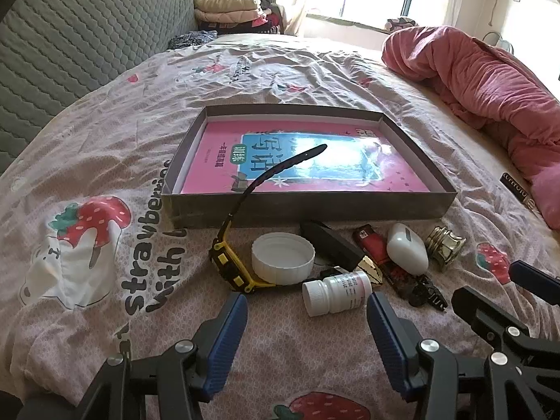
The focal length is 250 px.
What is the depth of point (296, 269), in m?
0.18
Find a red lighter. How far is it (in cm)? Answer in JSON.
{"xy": [374, 244], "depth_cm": 22.8}
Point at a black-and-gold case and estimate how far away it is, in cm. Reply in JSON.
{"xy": [339, 249], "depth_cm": 20.8}
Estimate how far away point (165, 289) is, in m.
0.16
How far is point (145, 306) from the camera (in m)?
0.14
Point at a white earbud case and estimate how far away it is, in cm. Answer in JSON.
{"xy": [407, 248], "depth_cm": 20.2}
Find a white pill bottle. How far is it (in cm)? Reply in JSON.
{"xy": [336, 292], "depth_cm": 16.8}
